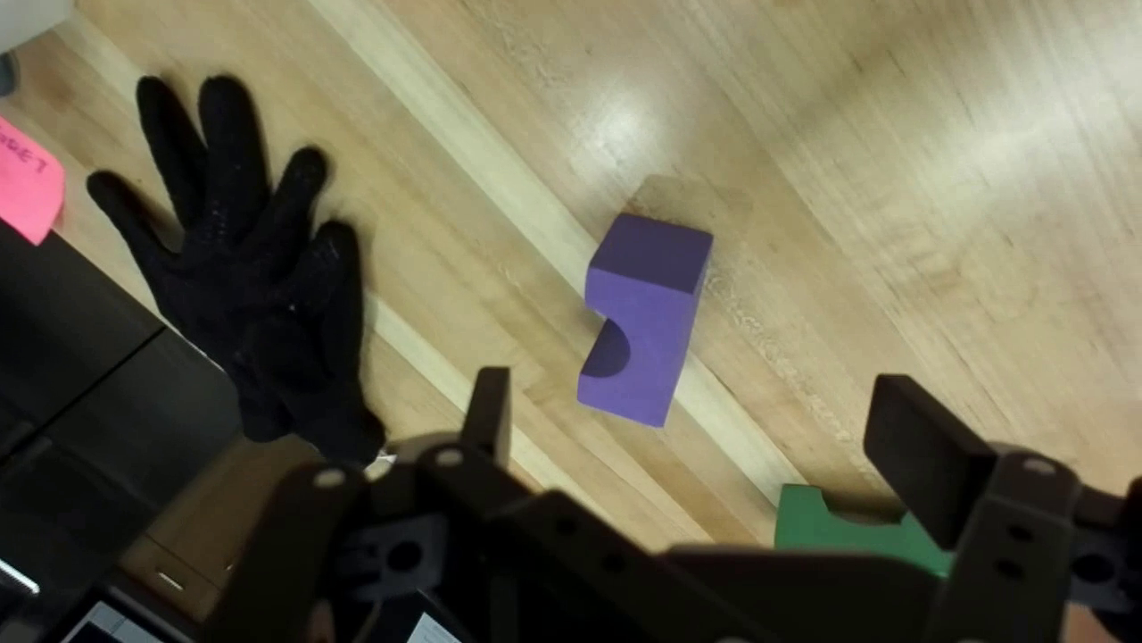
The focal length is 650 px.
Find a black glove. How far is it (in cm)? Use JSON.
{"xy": [259, 267], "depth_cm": 32.7}
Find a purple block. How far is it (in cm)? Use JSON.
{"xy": [647, 330], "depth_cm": 23.6}
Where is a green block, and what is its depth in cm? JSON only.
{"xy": [847, 526], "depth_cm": 29.8}
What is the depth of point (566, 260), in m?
0.282
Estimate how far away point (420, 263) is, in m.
0.319
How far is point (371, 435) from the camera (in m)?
0.425
